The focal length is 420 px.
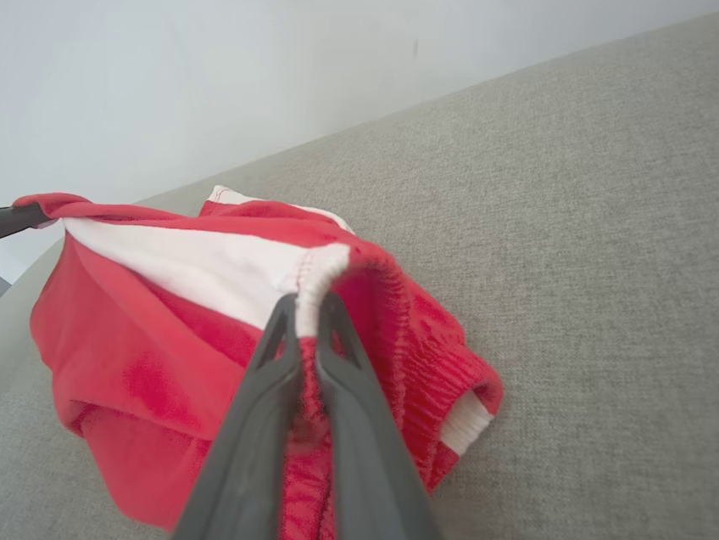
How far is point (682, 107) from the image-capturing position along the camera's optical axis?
20.4 cm

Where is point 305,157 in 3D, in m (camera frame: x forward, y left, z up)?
(0.364, 0.047, 0.097)

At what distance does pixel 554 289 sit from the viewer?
16.1 centimetres

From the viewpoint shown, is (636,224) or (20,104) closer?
(636,224)

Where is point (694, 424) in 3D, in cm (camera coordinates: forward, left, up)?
(11.4, -9.0, -4.2)

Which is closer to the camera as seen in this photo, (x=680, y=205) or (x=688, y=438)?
(x=688, y=438)

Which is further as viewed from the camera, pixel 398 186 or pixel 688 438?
pixel 398 186

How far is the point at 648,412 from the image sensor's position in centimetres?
12.1

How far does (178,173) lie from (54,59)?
22.4cm

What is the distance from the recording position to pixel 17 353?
1.036 feet

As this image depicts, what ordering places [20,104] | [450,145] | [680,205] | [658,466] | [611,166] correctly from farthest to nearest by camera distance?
[20,104] → [450,145] → [611,166] → [680,205] → [658,466]

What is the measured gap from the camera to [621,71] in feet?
0.83

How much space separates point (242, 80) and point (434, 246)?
448mm

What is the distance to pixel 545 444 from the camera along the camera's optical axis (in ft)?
0.41

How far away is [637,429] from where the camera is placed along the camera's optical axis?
0.12 m

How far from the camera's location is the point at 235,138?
0.60 metres

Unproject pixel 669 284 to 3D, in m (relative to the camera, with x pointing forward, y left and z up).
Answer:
(0.145, -0.103, -0.005)

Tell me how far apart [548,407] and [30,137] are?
868mm

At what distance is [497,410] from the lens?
137 millimetres

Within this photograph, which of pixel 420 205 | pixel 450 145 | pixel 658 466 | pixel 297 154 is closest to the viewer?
pixel 658 466

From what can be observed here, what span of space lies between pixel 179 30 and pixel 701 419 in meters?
0.61

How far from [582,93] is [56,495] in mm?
359

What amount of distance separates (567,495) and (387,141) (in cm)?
26.2
